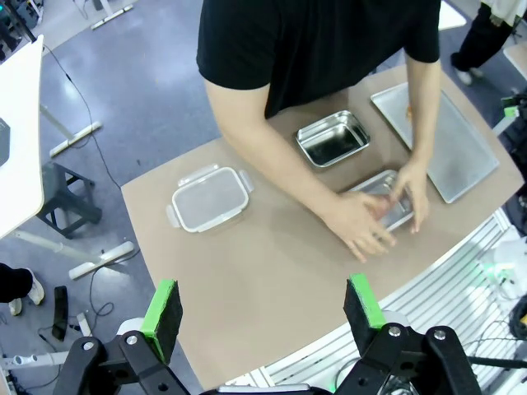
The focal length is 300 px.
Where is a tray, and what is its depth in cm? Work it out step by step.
Position in the image: (338, 136)
Opposite edges: (323, 119), (343, 158)
Apparent size = √((343 − 323)² + (158 − 119)²) = 44 px
True size ≈ 12.3 cm
Distance from the camera = focal length × true size ÷ apparent size = 300 × 12.3 ÷ 44 = 83.9 cm
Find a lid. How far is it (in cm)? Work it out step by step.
Position in the image: (212, 195)
Opposite edges: (175, 212), (248, 179)
Apparent size = √((248 − 175)² + (212 − 179)²) = 80 px
True size ≈ 21.0 cm
Distance from the camera = focal length × true size ÷ apparent size = 300 × 21.0 ÷ 80 = 78.8 cm
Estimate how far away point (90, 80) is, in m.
2.103
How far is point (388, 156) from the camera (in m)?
0.802
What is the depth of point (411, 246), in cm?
71.2
